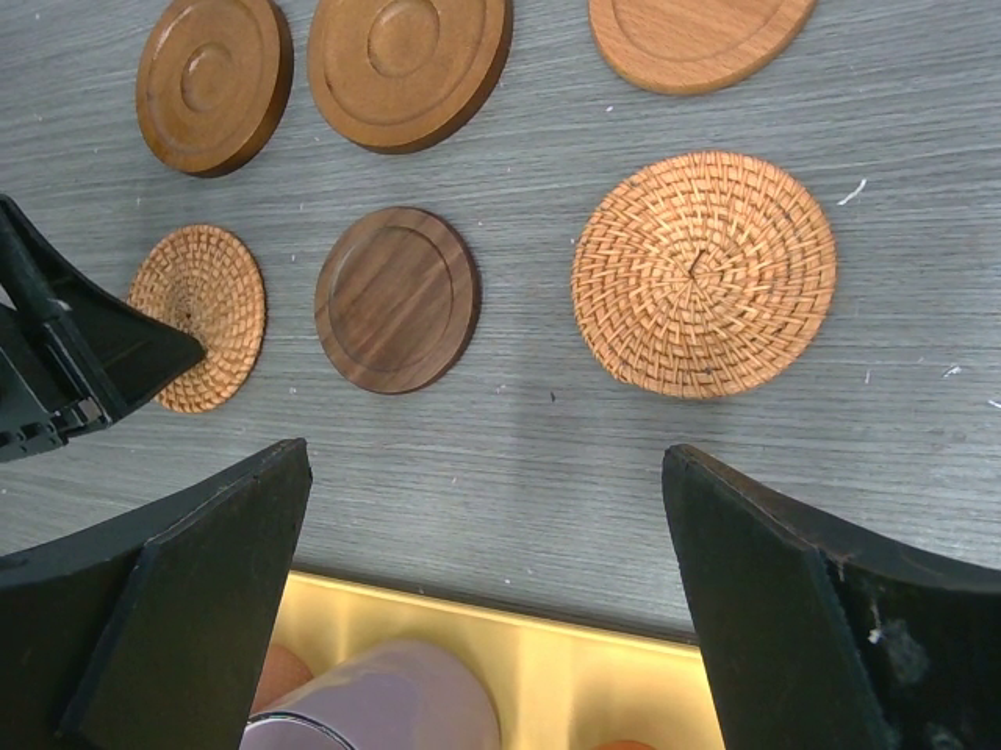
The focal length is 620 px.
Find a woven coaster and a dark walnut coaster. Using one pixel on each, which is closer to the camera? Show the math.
Woven coaster: at (707, 261), depth ~ 23.8 cm
Dark walnut coaster: at (398, 289), depth ~ 29.2 cm
Compare the depths: 23.8 < 29.2
Closer: woven coaster
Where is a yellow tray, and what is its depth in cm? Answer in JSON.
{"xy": [571, 688], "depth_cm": 25.6}
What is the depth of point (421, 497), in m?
0.291
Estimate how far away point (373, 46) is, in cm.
30.2
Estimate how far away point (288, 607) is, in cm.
31.6
